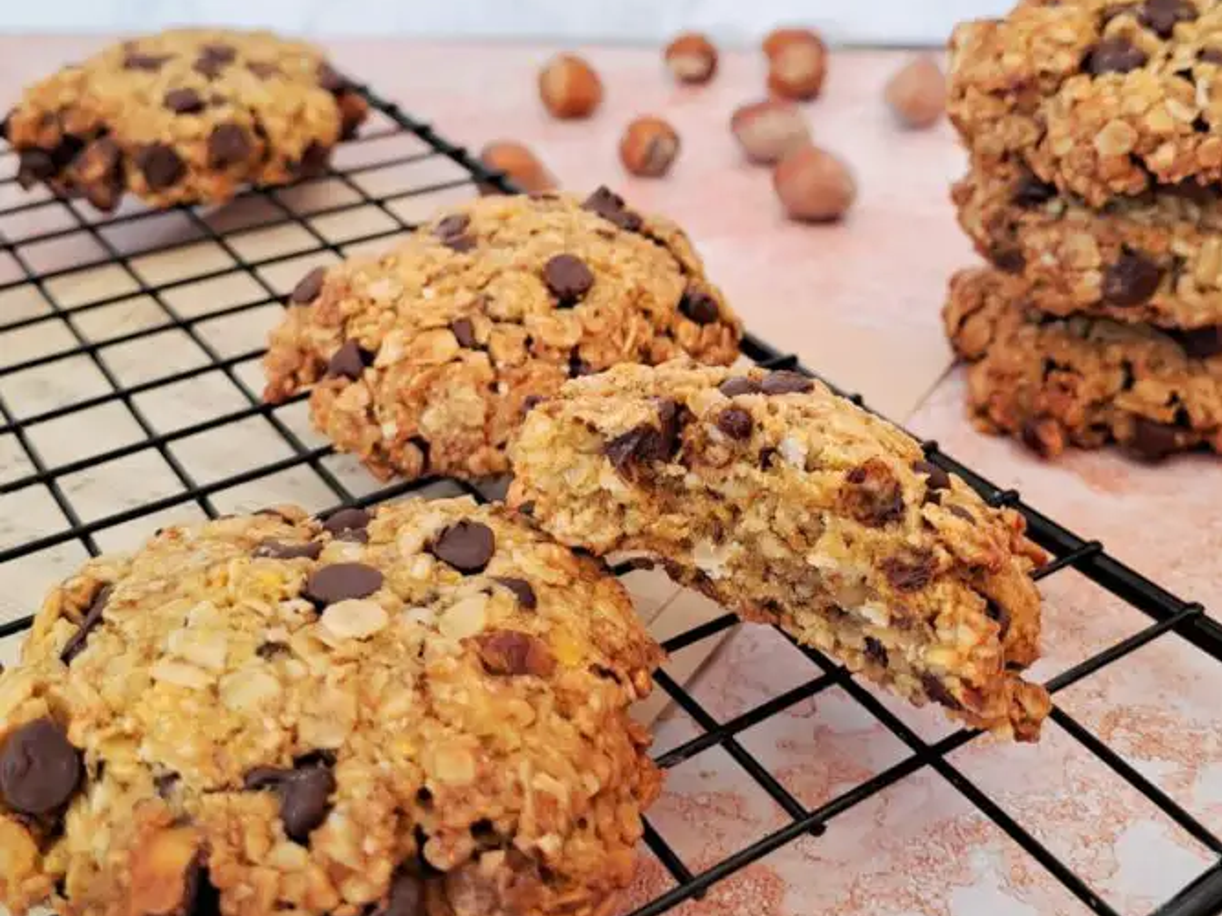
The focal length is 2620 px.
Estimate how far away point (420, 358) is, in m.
0.404
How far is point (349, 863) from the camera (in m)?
0.300
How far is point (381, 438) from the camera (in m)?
0.401
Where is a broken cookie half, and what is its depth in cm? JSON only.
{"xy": [799, 524], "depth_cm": 33.8}
